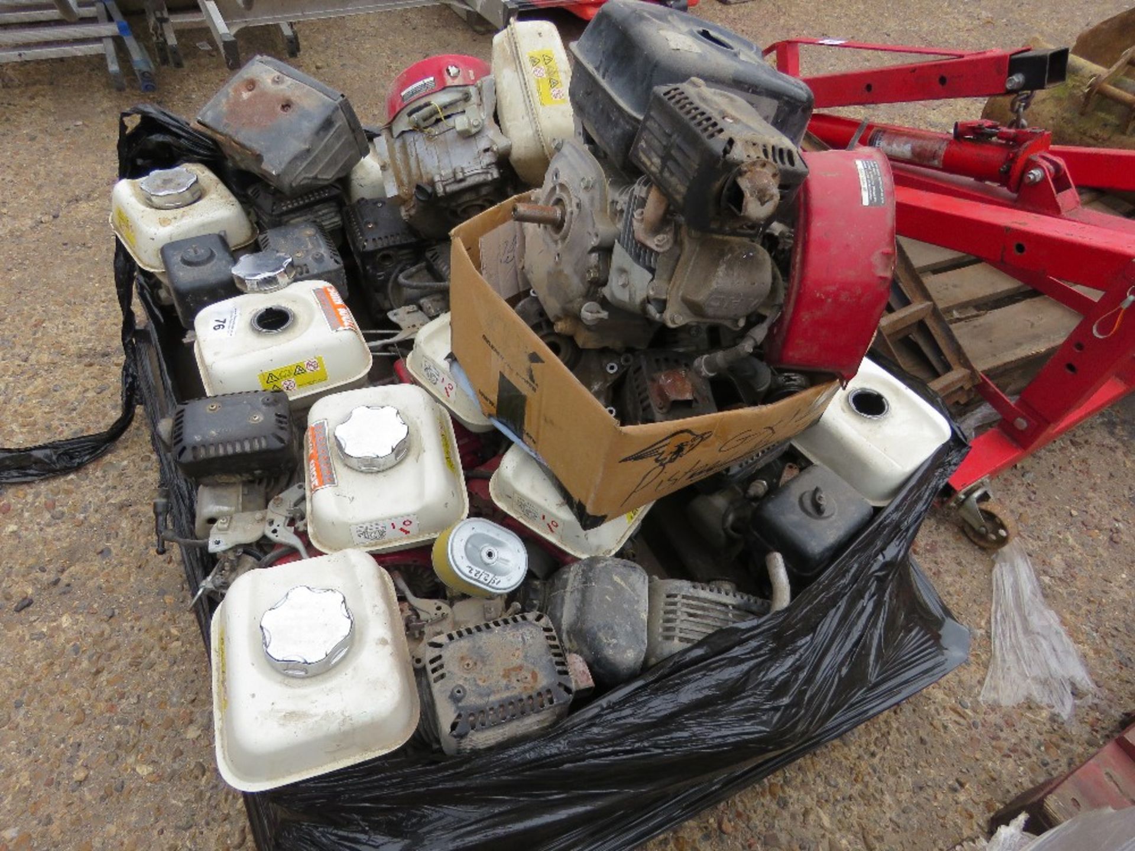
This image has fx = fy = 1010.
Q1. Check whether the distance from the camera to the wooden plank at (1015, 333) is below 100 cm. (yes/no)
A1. No

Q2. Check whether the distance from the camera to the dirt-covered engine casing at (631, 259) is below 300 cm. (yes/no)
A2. Yes

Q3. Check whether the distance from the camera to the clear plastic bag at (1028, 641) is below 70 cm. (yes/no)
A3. No

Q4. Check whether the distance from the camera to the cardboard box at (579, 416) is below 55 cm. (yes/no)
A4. No

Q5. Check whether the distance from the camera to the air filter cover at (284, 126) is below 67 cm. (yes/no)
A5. No

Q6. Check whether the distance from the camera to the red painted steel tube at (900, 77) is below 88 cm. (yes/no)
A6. No

